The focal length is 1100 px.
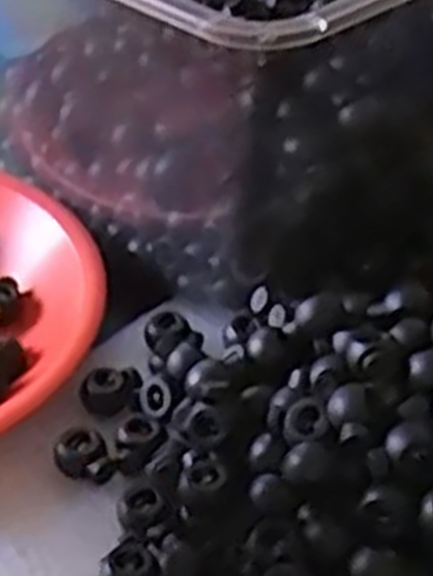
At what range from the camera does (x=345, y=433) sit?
328 mm

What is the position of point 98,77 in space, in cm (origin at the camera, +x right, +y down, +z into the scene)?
(-5.0, -9.0, 46.9)

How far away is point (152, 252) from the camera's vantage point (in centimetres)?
45.3

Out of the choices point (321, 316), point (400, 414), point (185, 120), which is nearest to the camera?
point (400, 414)

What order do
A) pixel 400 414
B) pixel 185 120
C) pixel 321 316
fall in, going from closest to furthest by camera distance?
1. pixel 400 414
2. pixel 321 316
3. pixel 185 120

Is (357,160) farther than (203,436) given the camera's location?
Yes

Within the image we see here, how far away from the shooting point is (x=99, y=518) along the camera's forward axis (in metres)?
0.362

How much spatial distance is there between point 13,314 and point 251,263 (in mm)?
105

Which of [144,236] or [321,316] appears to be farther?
[144,236]

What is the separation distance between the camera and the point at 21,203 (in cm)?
47.3

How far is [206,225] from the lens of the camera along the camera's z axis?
41.6 centimetres

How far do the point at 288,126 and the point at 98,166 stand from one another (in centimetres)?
8.4

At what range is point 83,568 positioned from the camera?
13.73 inches

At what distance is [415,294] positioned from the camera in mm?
386

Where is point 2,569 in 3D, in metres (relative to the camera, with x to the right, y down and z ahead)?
(-0.068, 0.090, 0.352)

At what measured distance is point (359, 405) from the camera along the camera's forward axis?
1.088 ft

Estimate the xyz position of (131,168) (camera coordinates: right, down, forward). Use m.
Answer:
(-0.033, -0.047, 0.435)

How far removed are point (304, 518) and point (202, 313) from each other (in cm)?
12.1

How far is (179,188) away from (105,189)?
4.8cm

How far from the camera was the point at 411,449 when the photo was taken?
32.2 centimetres
